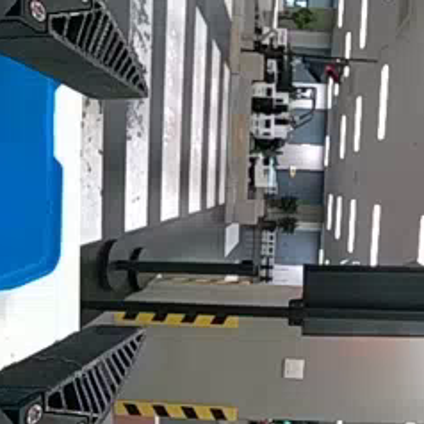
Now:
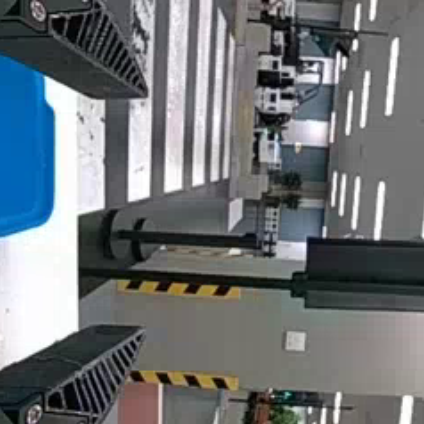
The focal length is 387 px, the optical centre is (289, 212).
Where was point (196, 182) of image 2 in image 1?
[193, 209]
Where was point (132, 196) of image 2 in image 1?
[129, 226]
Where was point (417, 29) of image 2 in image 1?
[406, 57]
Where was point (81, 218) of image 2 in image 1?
[82, 248]
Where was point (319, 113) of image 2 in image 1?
[313, 137]
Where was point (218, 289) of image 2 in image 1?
[214, 318]
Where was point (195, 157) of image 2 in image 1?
[191, 185]
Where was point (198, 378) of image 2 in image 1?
[196, 410]
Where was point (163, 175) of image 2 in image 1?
[159, 204]
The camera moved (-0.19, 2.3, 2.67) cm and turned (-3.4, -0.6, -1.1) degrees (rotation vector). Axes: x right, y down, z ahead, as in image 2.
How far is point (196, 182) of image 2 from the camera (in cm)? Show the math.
Same point in image 1: (193, 209)
Lens distortion: small
Corrected for the turn = (193, 209) rotated by (3.4, 0.6, 1.1) degrees = (197, 184)
Disparity in y = 184 - 182 = 2 px, too small to triangulate
Depth by eye ≈ 440.5 cm
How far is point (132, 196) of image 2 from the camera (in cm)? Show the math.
Same point in image 1: (129, 226)
Lens distortion: small
Corrected for the turn = (129, 226) rotated by (3.4, 0.6, 1.1) degrees = (134, 200)
Disparity in y = 200 - 196 = 4 px, too small to triangulate
Depth by eye ≈ 262.5 cm
